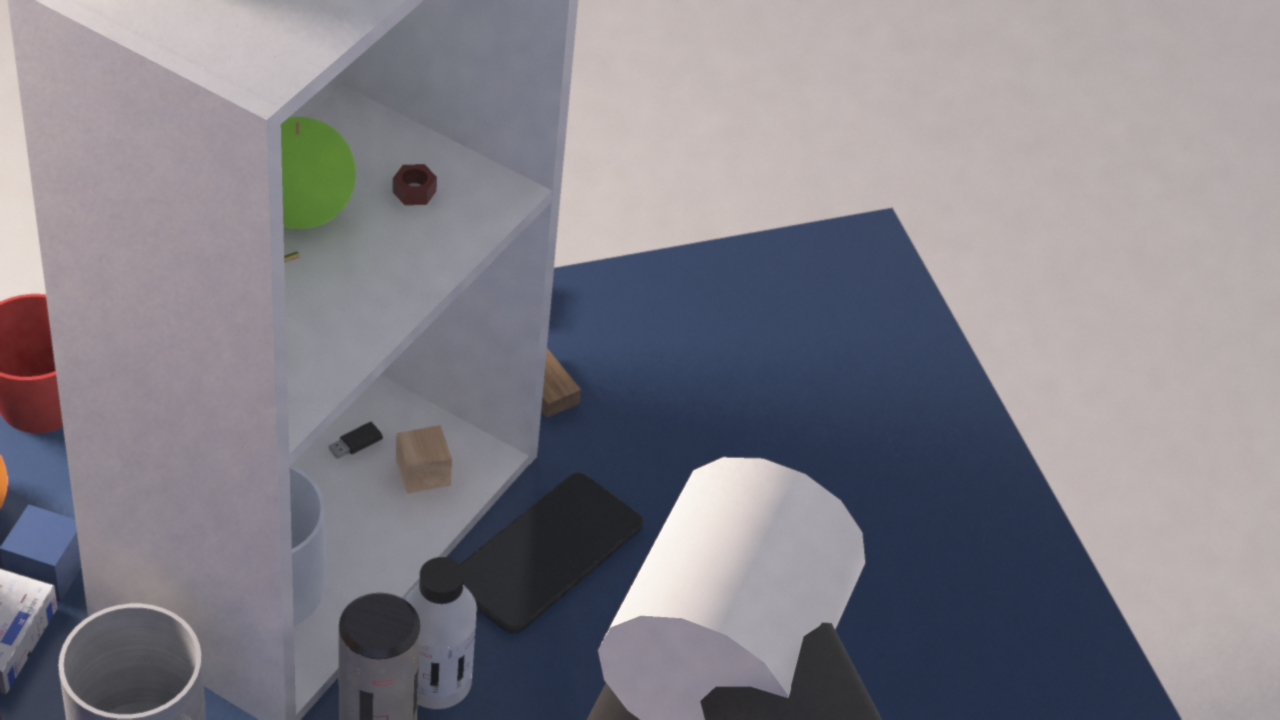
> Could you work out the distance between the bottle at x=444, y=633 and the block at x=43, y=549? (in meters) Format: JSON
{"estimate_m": 0.30}
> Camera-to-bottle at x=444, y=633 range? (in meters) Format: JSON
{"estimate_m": 1.63}
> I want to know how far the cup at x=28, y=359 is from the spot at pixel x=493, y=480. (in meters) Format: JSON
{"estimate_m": 0.37}
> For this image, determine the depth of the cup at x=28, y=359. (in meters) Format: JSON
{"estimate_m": 1.86}
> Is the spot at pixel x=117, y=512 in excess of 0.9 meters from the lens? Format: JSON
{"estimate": true}
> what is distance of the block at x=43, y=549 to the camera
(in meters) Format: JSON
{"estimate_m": 1.71}
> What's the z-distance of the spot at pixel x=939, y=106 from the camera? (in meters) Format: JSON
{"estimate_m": 3.17}
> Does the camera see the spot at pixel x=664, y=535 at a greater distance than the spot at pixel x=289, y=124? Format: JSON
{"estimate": false}
